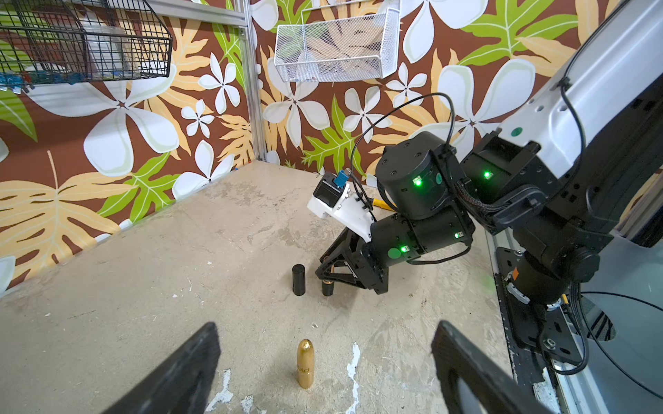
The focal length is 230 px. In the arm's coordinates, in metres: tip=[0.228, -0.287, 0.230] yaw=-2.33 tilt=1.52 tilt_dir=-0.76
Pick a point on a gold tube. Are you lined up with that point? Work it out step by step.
Gold tube: at (306, 363)
Spot straight below the gripper: below the image
Gap right in the image: about -0.021 m
Gap up in the image: about 0.078 m
Image right, in the arm's axes = (cos(yaw), sin(yaw)) = (cos(-2.33), sin(-2.33)) = (-0.688, -0.725)
Image up, in the arm's axes = (-sin(yaw), cos(yaw)) = (0.725, -0.688)
Move = gap right * image right + gap up * image up = -0.021 * (-0.688, -0.725) + 0.078 * (0.725, -0.688) = (0.071, -0.038) m
Goal = tip + move = (0.228, -0.287) + (0.071, -0.038) = (0.299, -0.325) m
Length of the move = sqrt(0.071^2 + (-0.038)^2) = 0.081 m
Lined up (within 0.02 m)? 0.081 >= 0.02, so no
